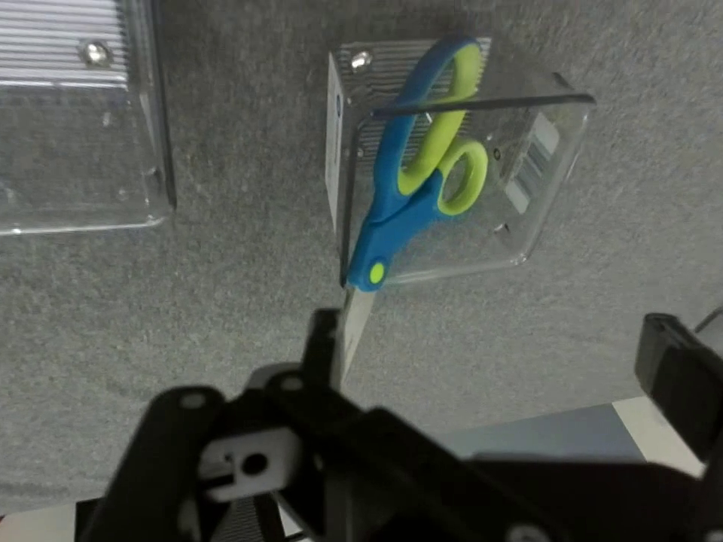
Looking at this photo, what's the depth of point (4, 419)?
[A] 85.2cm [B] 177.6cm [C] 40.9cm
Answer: [C]
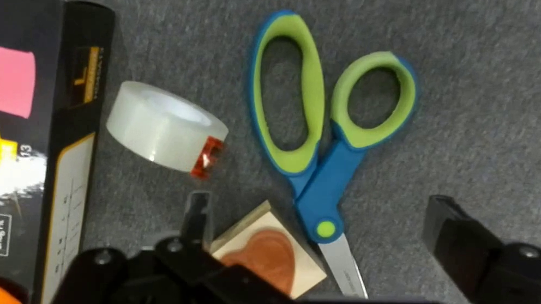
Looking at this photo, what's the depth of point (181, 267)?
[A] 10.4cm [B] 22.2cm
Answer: [A]
